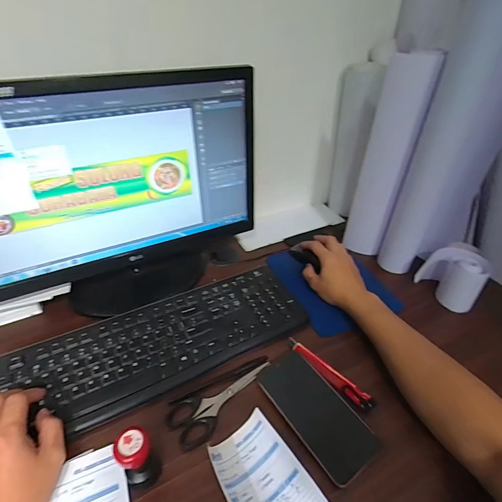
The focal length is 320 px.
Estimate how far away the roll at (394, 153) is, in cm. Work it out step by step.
Opposite edges: (420, 50), (352, 251)
Real span: about 37.6 cm
Span in the image = sqrt((420 - 352)^2 + (251 - 50)^2) = 212 px
Depth = focal length * real span / span in the image = 320 * 37.6 / 212 = 56.8 cm
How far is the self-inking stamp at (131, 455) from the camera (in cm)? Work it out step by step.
Opposite edges: (132, 426), (132, 485)
Real span: about 6.2 cm
Span in the image = 485 - 426 = 59 px
Depth = focal length * real span / span in the image = 320 * 6.2 / 59 = 33.6 cm
